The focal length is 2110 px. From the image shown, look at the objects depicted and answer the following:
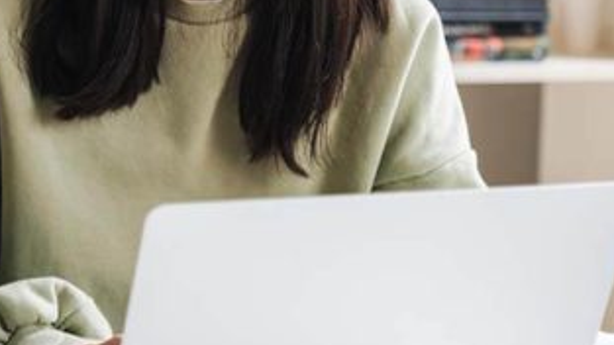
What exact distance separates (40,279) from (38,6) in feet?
0.90

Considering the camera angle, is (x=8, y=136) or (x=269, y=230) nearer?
(x=269, y=230)

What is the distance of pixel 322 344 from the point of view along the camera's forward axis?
1.30 m

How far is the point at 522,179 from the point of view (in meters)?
3.43

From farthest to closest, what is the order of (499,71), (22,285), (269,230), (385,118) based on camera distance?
1. (499,71)
2. (385,118)
3. (22,285)
4. (269,230)

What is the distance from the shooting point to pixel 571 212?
1315mm

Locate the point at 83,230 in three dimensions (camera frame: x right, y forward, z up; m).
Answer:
(-0.19, 1.78, -0.05)

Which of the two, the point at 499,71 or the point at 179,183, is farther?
the point at 499,71

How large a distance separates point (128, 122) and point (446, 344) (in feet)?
1.76

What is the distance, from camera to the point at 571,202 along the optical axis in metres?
1.31

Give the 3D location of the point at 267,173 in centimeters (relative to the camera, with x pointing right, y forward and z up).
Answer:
(-3, 184, 0)

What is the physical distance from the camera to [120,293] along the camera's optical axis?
5.93ft

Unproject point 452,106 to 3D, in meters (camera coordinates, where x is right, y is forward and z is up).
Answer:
(0.13, 1.93, 0.06)

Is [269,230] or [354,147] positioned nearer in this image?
[269,230]

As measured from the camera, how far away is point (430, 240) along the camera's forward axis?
127 centimetres

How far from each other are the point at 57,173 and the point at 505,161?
5.74ft

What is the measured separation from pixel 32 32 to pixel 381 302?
57 centimetres

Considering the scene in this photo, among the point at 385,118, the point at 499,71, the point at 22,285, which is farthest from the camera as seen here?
the point at 499,71

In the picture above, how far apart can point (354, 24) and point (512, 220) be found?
1.92ft

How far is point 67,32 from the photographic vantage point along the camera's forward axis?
1767 millimetres

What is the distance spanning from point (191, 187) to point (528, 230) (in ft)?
1.82

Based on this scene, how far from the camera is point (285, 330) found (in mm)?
1281

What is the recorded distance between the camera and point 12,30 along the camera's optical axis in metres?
1.75
